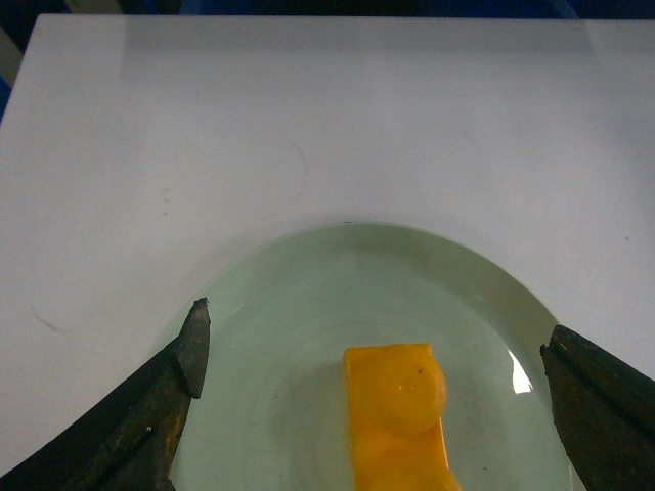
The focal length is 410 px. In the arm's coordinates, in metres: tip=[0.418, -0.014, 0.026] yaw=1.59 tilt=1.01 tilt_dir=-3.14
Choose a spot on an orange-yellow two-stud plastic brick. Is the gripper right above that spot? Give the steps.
Orange-yellow two-stud plastic brick: pixel (399, 419)
Going straight down, the gripper lands at: (365, 369)
Gap right in the picture ≈ 0.010 m
Gap up in the picture ≈ -0.014 m
Picture right, in the arm's axes = (cos(yaw), sin(yaw)) = (cos(1.59), sin(1.59)) = (-0.019, 1.000)
Picture up, in the arm's axes = (-sin(yaw), cos(yaw)) = (-1.000, -0.019)
Move = gap right * picture right + gap up * picture up = 0.010 * (-0.019, 1.000) + (-0.014) * (-1.000, -0.019) = (0.014, 0.010) m
New position = tip + move = (0.418, -0.014) + (0.014, 0.010) = (0.432, -0.004) m
Distance to move = sqrt(0.014^2 + 0.010^2) = 0.017 m
Lined up (within 0.02 m)? 0.017 < 0.02, so yes
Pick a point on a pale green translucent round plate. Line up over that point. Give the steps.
Pale green translucent round plate: pixel (308, 297)
Going straight down, the gripper lands at: (365, 369)
Gap right in the picture ≈ -0.020 m
Gap up in the picture ≈ 0.043 m
Picture right, in the arm's axes = (cos(yaw), sin(yaw)) = (cos(1.59), sin(1.59)) = (-0.019, 1.000)
Picture up, in the arm's axes = (-sin(yaw), cos(yaw)) = (-1.000, -0.019)
Move = gap right * picture right + gap up * picture up = -0.020 * (-0.019, 1.000) + 0.043 * (-1.000, -0.019) = (-0.043, -0.021) m
New position = tip + move = (0.418, -0.014) + (-0.043, -0.021) = (0.375, -0.035) m
Distance to move = sqrt((-0.043)^2 + (-0.021)^2) = 0.048 m
Lined up before moving (within 0.02 m)? 0.048 >= 0.02, so no
